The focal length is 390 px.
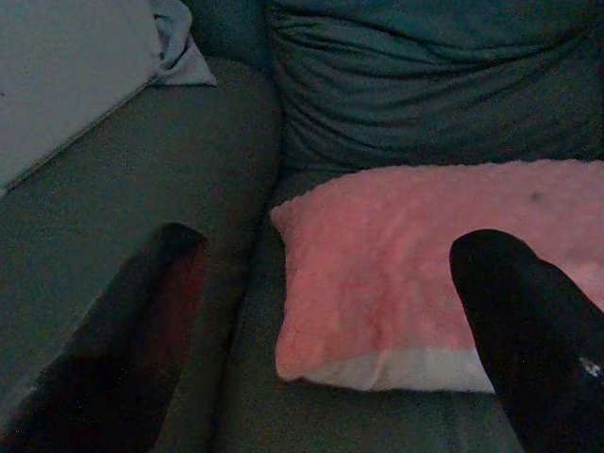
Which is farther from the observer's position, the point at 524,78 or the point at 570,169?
the point at 524,78

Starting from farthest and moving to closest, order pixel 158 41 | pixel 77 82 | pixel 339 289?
pixel 158 41 > pixel 77 82 > pixel 339 289

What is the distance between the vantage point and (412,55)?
0.513 meters

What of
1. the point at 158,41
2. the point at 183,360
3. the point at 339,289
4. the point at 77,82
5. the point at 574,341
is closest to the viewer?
the point at 574,341

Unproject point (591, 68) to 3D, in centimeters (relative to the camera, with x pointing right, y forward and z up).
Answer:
(40.5, 54.1, 22.6)

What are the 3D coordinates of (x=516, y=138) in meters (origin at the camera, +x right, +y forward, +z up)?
(0.302, 0.547, 0.128)

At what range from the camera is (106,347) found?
60mm

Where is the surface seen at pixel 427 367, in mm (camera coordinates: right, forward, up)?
(71, 225, -83)

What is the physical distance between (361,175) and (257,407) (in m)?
0.209

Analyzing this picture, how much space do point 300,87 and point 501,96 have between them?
0.928ft

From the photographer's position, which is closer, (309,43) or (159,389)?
(159,389)

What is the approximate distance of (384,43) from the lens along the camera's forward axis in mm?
512

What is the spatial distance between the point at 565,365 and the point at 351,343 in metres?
0.165

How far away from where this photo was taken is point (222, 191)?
0.350 meters

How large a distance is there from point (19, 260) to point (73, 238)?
2.9 centimetres

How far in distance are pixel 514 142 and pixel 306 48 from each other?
32.8 cm

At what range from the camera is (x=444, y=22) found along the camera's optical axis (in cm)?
50.0

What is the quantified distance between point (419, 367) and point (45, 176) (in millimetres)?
272

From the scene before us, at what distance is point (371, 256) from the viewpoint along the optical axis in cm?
26.1

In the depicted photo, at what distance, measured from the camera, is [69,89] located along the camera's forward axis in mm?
310

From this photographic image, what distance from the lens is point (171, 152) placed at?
329 mm

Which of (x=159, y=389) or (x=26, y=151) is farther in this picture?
(x=26, y=151)

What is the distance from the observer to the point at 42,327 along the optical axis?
19.0 centimetres
